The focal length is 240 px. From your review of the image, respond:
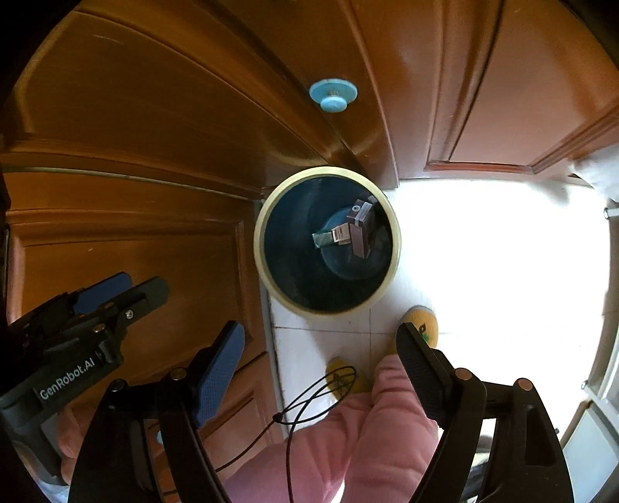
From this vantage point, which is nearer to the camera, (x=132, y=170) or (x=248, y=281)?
(x=132, y=170)

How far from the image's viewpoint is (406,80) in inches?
5.19

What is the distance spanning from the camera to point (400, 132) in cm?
22.5

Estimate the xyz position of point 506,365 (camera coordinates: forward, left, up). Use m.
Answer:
(0.435, -0.493, -0.257)

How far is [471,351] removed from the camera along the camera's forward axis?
474mm

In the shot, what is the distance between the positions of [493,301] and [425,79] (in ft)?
1.701

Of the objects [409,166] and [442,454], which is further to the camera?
[409,166]

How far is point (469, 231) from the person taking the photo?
0.463m

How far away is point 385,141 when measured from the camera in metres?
0.234

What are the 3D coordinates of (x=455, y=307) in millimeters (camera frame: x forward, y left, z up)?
(488, -326, -97)

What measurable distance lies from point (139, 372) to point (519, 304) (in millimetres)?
801

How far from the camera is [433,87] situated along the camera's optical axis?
5.34 inches

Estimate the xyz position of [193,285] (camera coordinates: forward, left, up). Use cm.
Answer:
(43.5, 24.3, -3.9)

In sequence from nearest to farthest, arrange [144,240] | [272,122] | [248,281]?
[272,122] < [144,240] < [248,281]

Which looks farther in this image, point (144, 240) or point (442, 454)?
point (144, 240)

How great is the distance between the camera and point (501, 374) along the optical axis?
438mm

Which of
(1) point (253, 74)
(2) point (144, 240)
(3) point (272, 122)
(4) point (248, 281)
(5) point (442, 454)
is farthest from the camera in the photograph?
(4) point (248, 281)

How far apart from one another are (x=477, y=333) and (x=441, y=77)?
0.549m

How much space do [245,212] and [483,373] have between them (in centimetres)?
73.0

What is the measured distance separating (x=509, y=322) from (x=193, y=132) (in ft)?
2.290

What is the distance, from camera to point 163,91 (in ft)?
0.357

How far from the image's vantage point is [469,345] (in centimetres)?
47.7

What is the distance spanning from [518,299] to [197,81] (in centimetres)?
68.4
